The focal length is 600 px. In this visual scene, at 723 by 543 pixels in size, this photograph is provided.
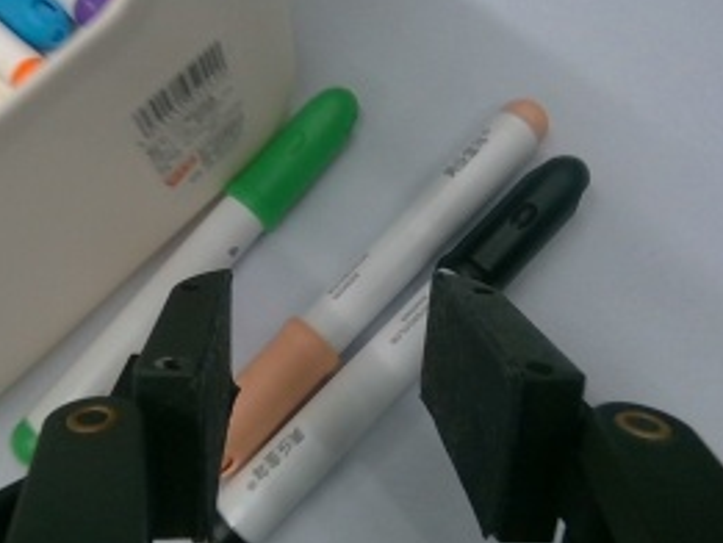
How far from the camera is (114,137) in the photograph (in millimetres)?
116

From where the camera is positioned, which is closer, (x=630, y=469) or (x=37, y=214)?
(x=630, y=469)

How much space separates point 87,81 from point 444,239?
9.7 cm

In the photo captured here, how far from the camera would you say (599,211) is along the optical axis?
0.177 m

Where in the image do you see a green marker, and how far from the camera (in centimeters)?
(286, 167), 16.8 centimeters

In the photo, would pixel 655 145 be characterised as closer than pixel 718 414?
No

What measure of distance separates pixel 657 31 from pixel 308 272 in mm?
129

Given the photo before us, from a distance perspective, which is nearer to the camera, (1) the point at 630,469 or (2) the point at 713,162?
(1) the point at 630,469

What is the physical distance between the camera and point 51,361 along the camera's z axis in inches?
6.37

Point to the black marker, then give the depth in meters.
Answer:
[519,228], 0.162 meters

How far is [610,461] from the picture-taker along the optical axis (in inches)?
2.64

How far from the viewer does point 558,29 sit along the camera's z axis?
198mm

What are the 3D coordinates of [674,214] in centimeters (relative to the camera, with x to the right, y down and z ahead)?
(8.3, -1.5, 17.7)

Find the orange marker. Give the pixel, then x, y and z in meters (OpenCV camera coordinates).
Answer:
[419,236], at (0.014, -0.009, 0.161)

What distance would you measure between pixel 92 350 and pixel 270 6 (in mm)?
97

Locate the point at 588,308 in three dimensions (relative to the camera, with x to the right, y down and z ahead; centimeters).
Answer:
(5.8, 1.0, 16.8)

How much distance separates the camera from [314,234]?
0.176m

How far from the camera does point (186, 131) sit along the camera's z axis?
0.134 m

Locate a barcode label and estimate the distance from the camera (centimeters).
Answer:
(186,123), 13.2 centimeters

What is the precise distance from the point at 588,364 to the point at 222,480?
0.097m

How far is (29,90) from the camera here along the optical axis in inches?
3.63
